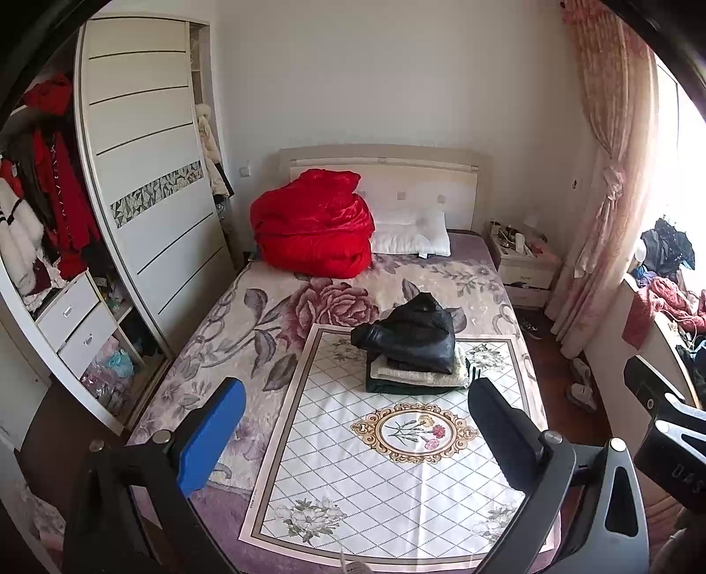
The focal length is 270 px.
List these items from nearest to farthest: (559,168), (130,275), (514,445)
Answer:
(514,445) < (130,275) < (559,168)

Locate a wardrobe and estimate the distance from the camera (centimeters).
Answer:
[146, 176], 107.5 centimeters

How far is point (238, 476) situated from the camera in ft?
2.06

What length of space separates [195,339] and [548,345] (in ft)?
6.78

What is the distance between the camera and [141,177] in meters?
1.05

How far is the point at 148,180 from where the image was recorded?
1094 mm

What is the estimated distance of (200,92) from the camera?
136.0cm

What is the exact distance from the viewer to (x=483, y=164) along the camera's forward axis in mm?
1496

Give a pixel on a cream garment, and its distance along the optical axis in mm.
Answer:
[419,375], 797 mm

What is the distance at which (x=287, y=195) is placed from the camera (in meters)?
1.30

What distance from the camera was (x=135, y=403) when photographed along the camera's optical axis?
114.9 cm

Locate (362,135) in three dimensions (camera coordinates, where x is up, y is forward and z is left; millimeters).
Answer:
(1075, 1541, -30)

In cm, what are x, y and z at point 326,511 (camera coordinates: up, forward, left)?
(-57.0, 56.4, 8.5)

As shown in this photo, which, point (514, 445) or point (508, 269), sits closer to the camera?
point (514, 445)

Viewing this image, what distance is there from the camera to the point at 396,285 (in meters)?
1.31

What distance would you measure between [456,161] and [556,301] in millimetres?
1196

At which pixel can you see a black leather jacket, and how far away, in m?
[412, 335], 0.818 m

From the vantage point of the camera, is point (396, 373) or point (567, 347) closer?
point (396, 373)

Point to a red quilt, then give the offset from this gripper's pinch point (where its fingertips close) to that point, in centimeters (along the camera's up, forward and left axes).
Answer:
[313,230], offset (37.0, 112.5, 21.2)

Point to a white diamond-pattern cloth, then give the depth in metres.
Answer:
(353, 476), 0.650 metres

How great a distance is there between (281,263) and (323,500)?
1085mm

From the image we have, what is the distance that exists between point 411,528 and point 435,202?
174.3 cm
